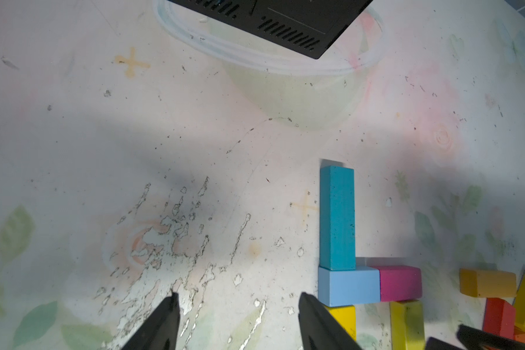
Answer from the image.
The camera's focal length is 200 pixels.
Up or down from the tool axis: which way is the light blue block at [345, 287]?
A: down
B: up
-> A
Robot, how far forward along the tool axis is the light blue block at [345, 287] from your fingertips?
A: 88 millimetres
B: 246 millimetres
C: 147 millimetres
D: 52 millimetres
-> D
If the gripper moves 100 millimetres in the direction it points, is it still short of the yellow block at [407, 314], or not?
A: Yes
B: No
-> B
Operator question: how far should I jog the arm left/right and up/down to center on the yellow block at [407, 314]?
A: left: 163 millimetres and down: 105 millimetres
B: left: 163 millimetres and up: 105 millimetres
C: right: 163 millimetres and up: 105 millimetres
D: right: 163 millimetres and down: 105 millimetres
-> D
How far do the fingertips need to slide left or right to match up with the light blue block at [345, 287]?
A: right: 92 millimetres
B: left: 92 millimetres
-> A
